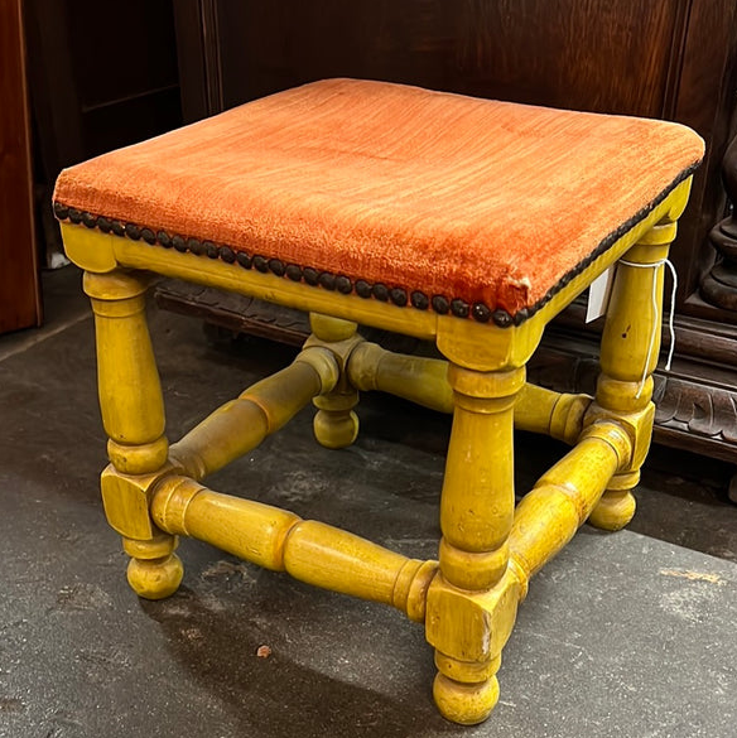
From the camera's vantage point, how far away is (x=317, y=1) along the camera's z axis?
1.12 meters

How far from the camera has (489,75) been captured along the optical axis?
3.46 feet

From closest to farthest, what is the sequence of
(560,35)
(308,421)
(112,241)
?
(112,241), (560,35), (308,421)

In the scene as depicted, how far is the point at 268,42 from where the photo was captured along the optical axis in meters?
1.17

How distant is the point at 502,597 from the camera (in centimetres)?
75

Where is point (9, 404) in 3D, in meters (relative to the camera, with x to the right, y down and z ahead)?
(-0.42, 0.04, 1.24)

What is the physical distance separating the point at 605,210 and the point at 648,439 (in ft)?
1.11

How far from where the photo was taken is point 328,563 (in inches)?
31.2

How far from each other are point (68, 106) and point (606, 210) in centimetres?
111

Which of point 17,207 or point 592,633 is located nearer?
point 592,633

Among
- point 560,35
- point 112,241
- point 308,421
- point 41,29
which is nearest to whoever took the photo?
point 112,241

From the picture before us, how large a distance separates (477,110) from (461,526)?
0.37 m

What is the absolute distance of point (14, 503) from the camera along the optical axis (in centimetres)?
105

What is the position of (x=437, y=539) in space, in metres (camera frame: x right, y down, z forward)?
(0.07, 0.16, 1.01)

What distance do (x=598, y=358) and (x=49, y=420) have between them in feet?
2.02

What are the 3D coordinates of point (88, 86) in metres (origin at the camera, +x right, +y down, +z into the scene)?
(-0.42, -0.43, 1.61)

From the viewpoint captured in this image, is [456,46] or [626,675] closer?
[626,675]

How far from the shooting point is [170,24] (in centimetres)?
171

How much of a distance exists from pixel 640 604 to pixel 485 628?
242mm

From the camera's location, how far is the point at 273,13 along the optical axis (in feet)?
3.79

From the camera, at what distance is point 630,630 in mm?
894

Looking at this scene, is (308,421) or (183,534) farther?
(308,421)

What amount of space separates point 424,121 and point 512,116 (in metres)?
0.07
